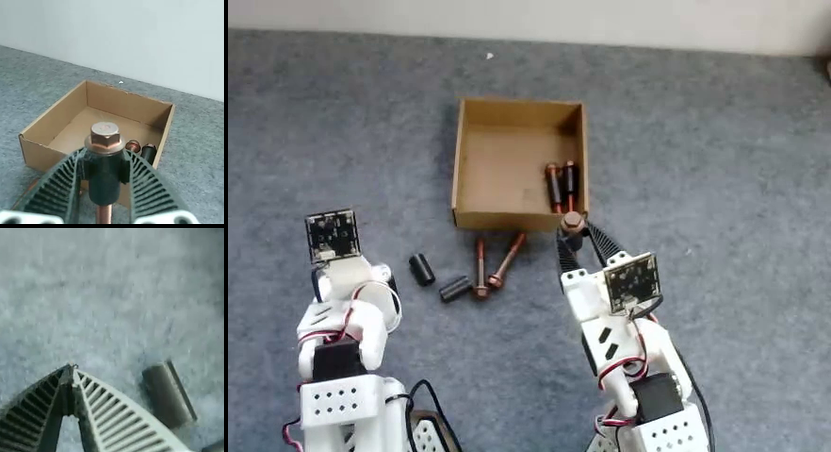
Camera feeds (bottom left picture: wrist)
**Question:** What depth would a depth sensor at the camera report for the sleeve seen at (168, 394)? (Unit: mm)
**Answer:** 160mm

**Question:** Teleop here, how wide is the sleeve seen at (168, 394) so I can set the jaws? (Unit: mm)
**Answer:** 18mm

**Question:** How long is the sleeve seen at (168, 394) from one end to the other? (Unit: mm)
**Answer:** 33mm

